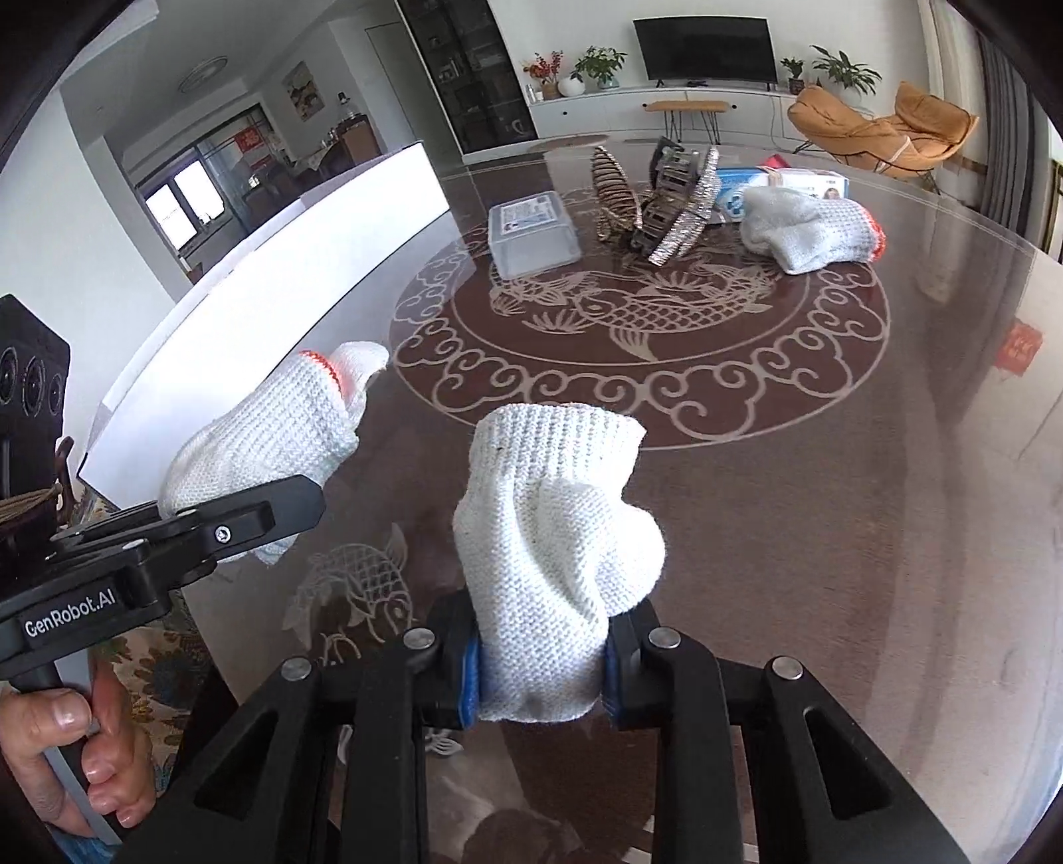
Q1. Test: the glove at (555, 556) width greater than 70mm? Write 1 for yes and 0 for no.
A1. 0

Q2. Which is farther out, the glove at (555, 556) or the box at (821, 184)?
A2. the box

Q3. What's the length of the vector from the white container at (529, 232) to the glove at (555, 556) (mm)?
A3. 228mm

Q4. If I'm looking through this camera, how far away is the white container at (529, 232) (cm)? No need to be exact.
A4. 24cm

